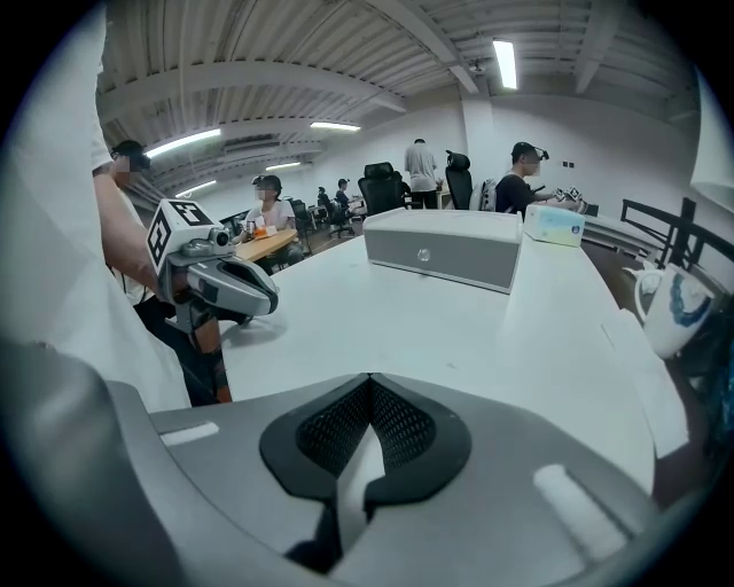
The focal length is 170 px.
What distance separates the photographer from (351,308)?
22.4 cm

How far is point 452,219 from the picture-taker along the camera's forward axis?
0.268 meters

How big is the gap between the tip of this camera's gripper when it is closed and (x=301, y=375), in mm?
73

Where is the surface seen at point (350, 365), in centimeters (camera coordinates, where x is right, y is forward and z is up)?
(-1.6, 15.2, -6.8)

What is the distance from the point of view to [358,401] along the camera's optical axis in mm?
88

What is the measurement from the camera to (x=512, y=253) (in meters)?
0.168

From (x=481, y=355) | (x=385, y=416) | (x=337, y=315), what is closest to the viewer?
(x=385, y=416)

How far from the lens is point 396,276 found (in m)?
0.279

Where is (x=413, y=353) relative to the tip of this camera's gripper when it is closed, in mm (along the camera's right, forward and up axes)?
(49, 46, -5)

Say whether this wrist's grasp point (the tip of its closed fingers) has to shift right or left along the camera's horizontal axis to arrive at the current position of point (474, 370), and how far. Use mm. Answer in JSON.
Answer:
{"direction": "right", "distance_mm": 96}

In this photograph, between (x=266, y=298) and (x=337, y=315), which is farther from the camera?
(x=337, y=315)

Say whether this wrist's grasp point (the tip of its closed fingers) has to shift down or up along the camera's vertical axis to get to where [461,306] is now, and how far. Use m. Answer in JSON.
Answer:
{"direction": "up", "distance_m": 0.035}

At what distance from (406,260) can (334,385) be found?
231 millimetres

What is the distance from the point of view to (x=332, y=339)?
18.1 centimetres

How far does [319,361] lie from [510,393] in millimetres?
168

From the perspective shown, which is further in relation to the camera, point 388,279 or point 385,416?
point 388,279

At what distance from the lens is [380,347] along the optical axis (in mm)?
164

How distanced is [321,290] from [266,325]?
0.101 metres

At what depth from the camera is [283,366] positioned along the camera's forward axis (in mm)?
156

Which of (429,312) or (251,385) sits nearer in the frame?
(251,385)

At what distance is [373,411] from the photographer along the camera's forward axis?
96 millimetres

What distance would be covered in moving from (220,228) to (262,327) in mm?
150

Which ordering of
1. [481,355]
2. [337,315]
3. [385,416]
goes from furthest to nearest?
[337,315] → [481,355] → [385,416]

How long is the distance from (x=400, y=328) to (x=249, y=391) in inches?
6.50

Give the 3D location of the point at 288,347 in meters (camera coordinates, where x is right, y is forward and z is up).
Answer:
(-0.088, 0.177, -0.063)

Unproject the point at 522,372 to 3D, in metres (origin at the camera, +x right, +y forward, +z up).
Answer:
(0.130, 0.110, -0.068)

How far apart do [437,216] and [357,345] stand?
27.8cm
